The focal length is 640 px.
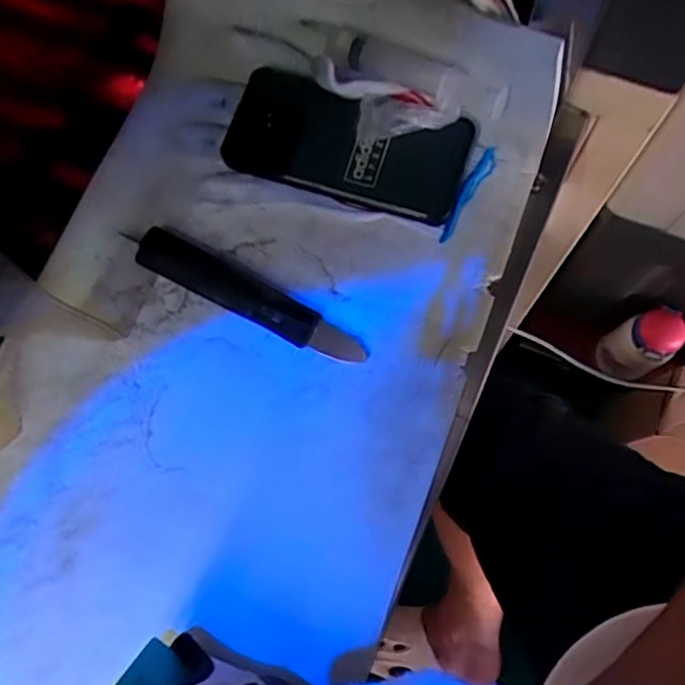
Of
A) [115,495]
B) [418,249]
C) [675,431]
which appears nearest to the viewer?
[115,495]

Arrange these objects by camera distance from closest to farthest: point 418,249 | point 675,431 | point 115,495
point 115,495 < point 418,249 < point 675,431

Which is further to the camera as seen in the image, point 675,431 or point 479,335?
point 675,431

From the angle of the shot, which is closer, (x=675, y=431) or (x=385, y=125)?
(x=385, y=125)

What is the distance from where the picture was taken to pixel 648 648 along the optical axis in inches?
12.04

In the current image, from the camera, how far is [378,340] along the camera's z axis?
427 mm

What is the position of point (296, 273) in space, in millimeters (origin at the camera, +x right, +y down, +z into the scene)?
(-32, -47, 440)

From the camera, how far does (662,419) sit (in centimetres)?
84.8

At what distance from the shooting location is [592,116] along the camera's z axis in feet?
1.585

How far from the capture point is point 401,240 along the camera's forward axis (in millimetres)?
442

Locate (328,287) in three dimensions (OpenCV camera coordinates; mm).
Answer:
(-9, -37, 436)

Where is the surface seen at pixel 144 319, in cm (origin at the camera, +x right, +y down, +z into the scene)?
(-13.4, -1.5, 43.6)

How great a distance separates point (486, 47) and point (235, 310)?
231 millimetres

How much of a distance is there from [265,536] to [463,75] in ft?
1.060

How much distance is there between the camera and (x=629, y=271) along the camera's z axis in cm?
82.0

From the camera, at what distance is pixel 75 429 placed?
41.3cm

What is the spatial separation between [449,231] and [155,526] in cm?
27.0

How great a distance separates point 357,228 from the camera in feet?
1.476

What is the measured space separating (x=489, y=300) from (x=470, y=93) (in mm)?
138

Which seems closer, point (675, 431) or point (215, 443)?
point (215, 443)

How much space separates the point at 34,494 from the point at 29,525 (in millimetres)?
18

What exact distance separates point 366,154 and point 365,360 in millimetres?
143

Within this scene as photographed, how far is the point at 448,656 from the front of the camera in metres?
0.903
